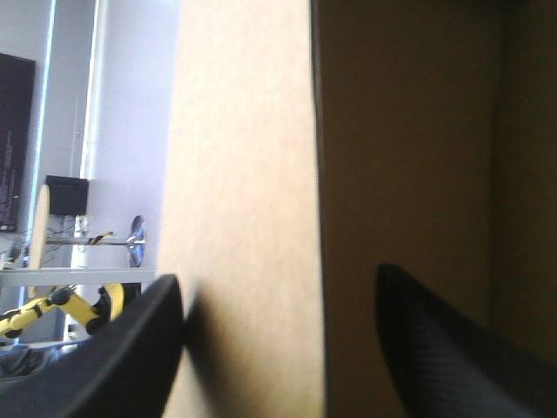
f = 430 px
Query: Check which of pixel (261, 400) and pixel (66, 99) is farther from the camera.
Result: Pixel (66, 99).
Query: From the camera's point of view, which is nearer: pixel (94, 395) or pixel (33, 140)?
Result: Pixel (94, 395).
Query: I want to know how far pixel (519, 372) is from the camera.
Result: Approx. 6.8 cm.
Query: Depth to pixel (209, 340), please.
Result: Approx. 11.2 cm.
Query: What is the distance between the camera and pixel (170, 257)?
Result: Approx. 14.3 cm.
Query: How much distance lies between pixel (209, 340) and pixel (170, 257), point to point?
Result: Approx. 4.0 cm.
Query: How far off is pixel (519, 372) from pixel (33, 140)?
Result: Approx. 301.6 cm.
